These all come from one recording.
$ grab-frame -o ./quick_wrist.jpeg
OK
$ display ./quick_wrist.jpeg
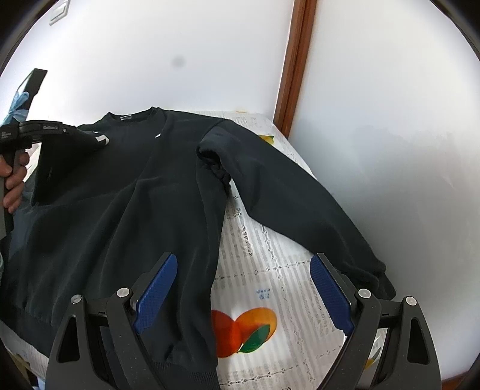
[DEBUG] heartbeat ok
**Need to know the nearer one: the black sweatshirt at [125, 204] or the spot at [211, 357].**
The spot at [211, 357]

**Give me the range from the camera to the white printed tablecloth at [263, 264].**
21.2 cm

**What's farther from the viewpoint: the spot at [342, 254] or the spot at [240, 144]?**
The spot at [240, 144]

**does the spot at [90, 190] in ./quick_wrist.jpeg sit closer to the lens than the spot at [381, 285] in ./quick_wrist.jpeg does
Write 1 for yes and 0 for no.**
0

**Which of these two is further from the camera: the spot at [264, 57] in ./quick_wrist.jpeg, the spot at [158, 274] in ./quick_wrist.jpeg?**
The spot at [264, 57] in ./quick_wrist.jpeg

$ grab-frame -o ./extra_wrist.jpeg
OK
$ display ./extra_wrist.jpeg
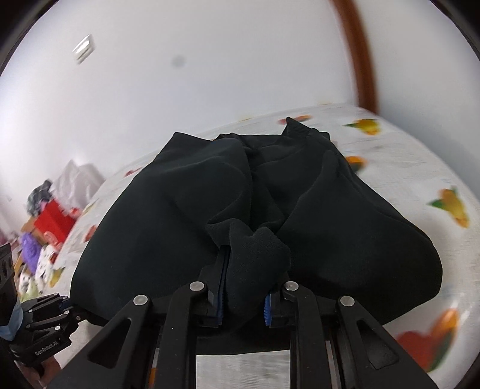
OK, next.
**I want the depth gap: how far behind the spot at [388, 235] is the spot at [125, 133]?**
37.2 cm

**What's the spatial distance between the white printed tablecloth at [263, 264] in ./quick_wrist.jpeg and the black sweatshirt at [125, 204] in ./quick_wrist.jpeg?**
19.5 cm

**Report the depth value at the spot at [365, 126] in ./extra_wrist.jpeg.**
29.7 cm

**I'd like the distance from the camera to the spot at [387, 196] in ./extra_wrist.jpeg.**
16.7 cm

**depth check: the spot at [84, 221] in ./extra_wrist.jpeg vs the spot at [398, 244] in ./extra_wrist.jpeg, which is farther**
The spot at [84, 221] in ./extra_wrist.jpeg

